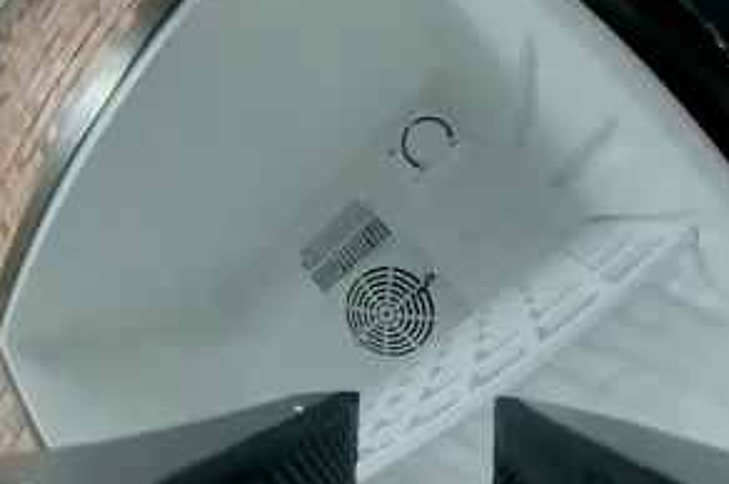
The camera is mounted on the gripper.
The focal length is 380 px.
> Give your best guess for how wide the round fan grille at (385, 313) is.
The real-world width of the round fan grille at (385, 313) is close to 3.2in.
